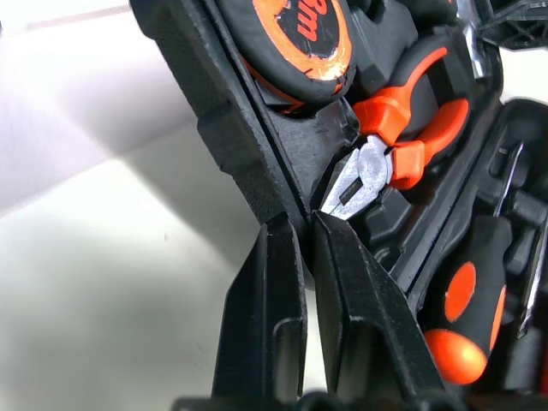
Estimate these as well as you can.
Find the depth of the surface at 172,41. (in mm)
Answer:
84
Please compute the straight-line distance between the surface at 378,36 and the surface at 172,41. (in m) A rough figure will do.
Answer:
0.08
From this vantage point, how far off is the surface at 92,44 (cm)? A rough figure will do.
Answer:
21
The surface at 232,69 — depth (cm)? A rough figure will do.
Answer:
8
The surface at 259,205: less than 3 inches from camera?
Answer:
no
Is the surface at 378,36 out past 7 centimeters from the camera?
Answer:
yes
